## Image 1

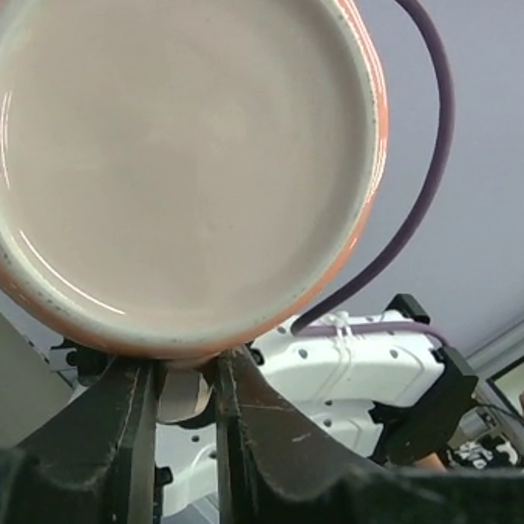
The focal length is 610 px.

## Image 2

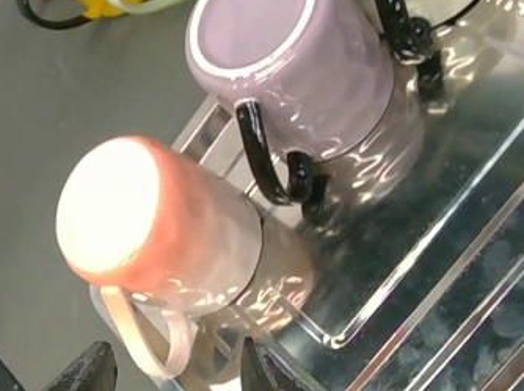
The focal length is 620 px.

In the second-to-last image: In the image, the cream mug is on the left.
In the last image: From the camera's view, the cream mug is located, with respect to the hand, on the left.
